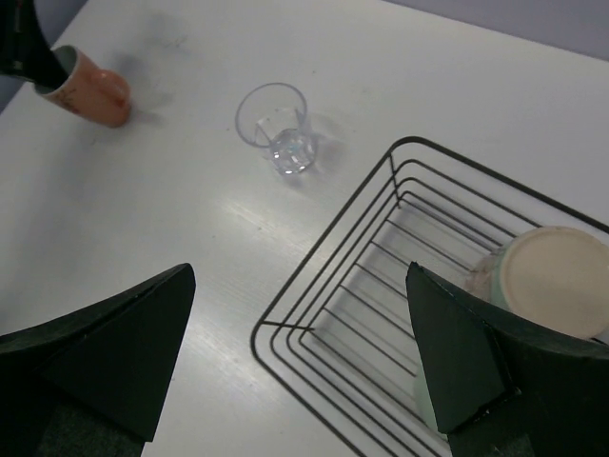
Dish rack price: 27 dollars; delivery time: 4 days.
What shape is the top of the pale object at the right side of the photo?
Roughly round
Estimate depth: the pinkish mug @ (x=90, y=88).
Close to 509 millimetres.
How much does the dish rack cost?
The dish rack costs 27 dollars.
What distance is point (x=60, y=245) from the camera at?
Roughly 542 millimetres from the viewpoint.
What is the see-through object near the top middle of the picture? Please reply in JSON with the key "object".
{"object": "clear drinking glass"}
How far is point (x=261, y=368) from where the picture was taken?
It's about 428 millimetres away.
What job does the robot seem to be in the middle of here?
It seems to be moving dishes between the table and a wire rack.
